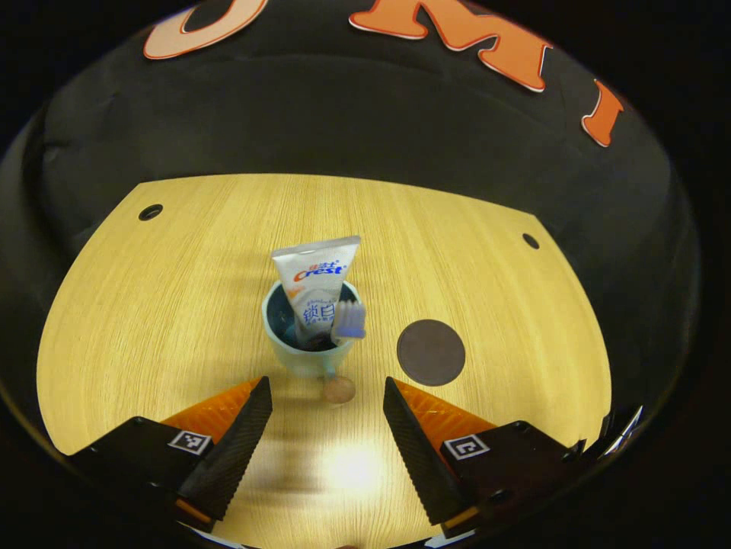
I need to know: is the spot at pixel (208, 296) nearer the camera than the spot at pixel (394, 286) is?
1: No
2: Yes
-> 2
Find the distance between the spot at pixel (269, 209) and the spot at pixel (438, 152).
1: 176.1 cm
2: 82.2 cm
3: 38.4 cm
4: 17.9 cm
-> 3
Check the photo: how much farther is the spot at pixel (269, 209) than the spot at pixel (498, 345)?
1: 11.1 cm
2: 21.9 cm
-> 1
